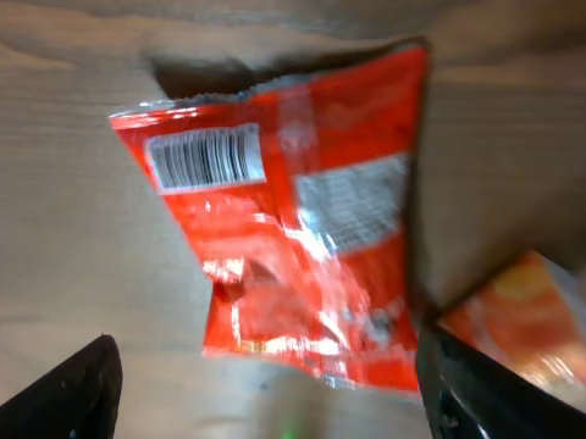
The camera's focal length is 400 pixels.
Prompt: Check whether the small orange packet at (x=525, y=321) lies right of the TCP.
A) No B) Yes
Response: B)

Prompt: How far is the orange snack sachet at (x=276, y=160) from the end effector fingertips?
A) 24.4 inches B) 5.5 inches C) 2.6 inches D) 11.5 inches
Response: C)

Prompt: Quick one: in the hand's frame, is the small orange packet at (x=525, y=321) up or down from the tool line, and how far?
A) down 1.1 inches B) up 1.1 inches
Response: A)

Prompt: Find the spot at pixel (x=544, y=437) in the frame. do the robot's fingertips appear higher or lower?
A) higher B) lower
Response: A)

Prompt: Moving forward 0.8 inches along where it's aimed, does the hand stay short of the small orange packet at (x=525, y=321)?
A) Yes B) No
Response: A)

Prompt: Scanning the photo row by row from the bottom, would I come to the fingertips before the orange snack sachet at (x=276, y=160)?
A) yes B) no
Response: A)

